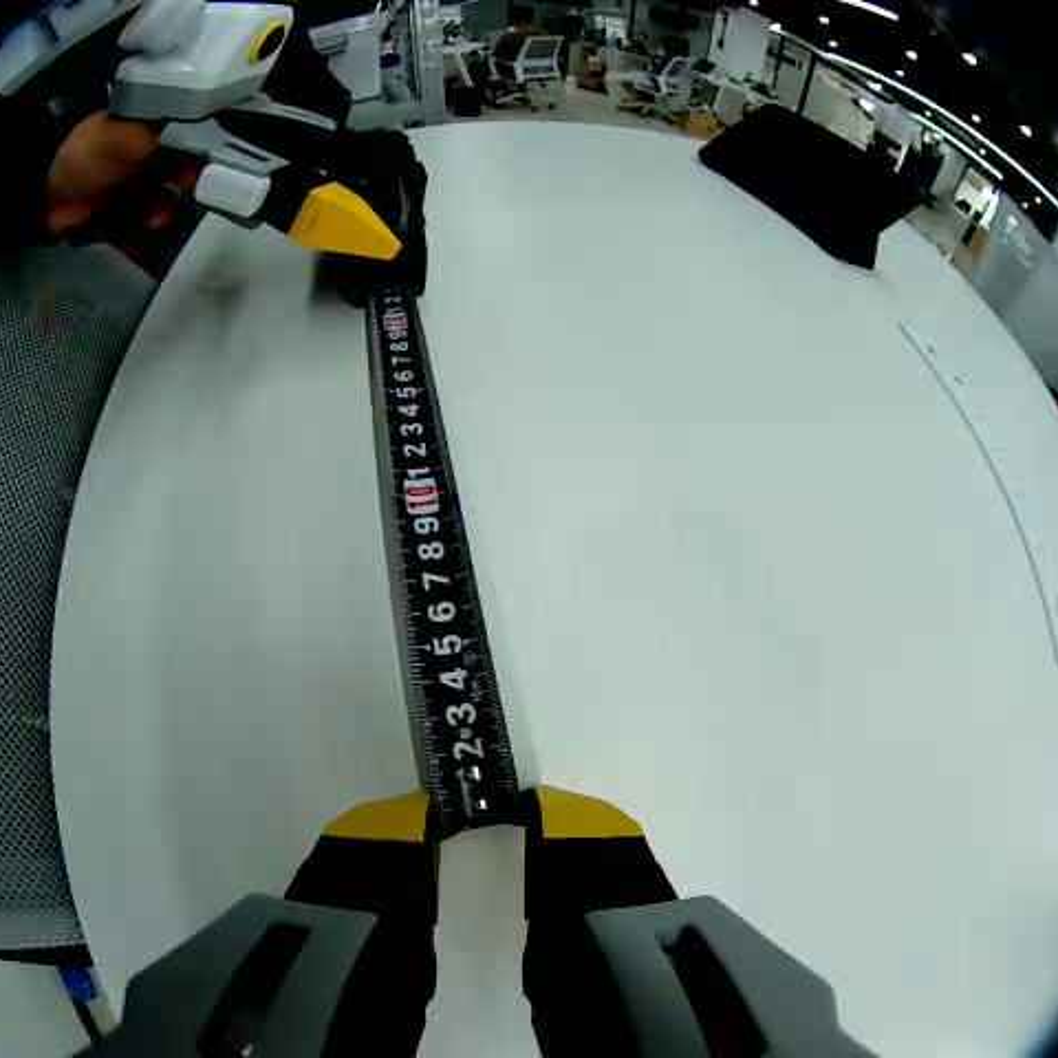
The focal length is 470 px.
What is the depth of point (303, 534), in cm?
15.6
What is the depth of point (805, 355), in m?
0.193
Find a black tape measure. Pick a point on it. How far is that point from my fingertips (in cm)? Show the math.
Where the fingertips would meet: at (497, 773), depth ≈ 12.5 cm
Black tape measure: at (446, 660), depth ≈ 11.9 cm
Forward = object depth − fingertip depth = 11.9 − 12.5 = -0.6 cm
Right of the fingertips ≈ -1.4 cm
Down from the fingertips ≈ -3.6 cm
Total distance = √(forward² + right² + down²) = √((-0.6)² + (-1.4)² + (-3.6)²) = 3.9 cm
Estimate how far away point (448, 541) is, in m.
0.135
